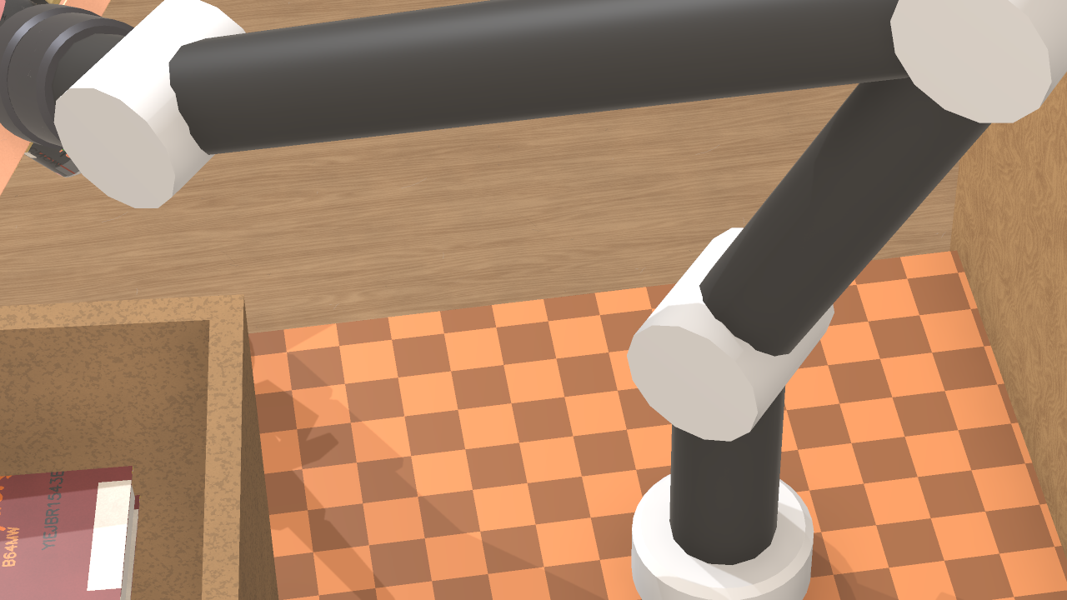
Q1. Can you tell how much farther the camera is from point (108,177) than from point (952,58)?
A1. 0.7 feet

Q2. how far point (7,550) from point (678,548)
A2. 1.1 feet

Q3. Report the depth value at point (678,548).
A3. 4.7 feet

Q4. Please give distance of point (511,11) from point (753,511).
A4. 0.9 feet

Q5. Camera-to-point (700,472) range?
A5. 4.5 feet

